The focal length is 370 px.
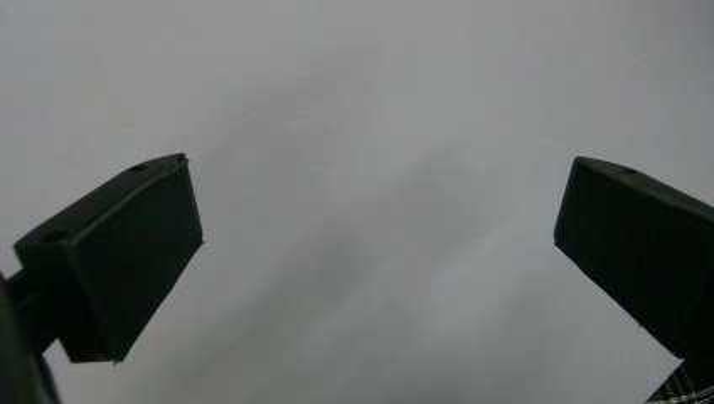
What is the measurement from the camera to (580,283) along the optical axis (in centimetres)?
14.9

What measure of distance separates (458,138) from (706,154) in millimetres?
120

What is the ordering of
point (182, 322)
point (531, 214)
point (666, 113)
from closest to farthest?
point (182, 322)
point (531, 214)
point (666, 113)

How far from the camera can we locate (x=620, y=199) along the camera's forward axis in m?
0.074

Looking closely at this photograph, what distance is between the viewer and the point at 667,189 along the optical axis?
0.070 m

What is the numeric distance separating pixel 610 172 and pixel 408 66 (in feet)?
0.413

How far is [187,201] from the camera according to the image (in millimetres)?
86

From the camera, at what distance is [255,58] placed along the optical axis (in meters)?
0.180

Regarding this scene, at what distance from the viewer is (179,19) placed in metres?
0.187

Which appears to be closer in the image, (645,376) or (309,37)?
(645,376)

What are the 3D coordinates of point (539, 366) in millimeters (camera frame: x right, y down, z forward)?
(70, 62, 137)

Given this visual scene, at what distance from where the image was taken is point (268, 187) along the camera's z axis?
0.156 meters

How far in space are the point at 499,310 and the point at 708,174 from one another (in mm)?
124

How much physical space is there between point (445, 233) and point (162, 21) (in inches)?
6.95

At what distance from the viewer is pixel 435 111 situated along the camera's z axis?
0.174m

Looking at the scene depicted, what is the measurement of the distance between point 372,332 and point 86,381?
10.2 cm

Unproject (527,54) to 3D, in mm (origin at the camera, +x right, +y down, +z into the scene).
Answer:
(90, -77, 189)

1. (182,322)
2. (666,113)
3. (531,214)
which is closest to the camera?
(182,322)

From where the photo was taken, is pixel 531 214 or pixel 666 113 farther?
pixel 666 113

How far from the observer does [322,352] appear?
13.4cm

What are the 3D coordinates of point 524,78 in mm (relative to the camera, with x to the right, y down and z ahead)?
(86, -63, 184)

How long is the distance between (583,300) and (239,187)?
0.489 ft
